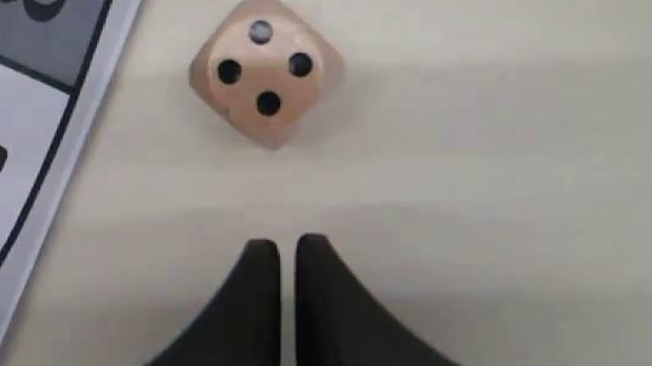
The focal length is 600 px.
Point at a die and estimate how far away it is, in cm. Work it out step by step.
Position in the image: (266, 68)
Endpoints: (224, 117), (306, 23)
Apparent size = √((306 − 224)² + (117 − 23)²) = 125 px
Real size ≈ 2.8 cm
Depth = focal length × real size / apparent size = 600 × 2.8 / 125 = 13.4 cm
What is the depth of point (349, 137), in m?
0.164
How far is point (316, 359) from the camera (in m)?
0.085
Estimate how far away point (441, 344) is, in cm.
16.9
